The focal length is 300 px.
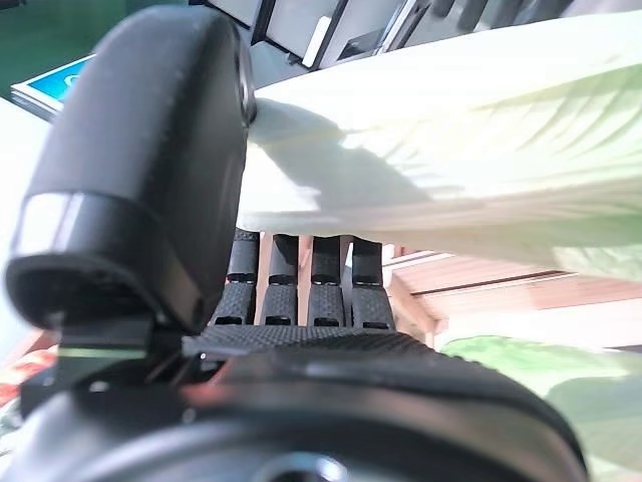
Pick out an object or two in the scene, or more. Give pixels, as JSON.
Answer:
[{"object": "cabbage", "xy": [451, 152]}]

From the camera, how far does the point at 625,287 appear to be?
346 mm
